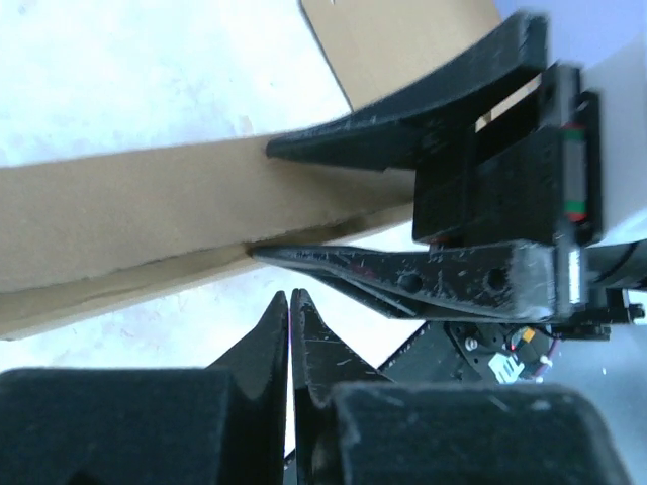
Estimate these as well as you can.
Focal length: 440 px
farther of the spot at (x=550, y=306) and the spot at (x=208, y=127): The spot at (x=208, y=127).
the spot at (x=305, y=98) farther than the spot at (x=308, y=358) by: 37.5 centimetres.
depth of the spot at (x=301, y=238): 21.1 centimetres.
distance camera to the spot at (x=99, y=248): 16.0 centimetres.
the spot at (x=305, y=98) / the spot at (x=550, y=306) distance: 38.6 centimetres.
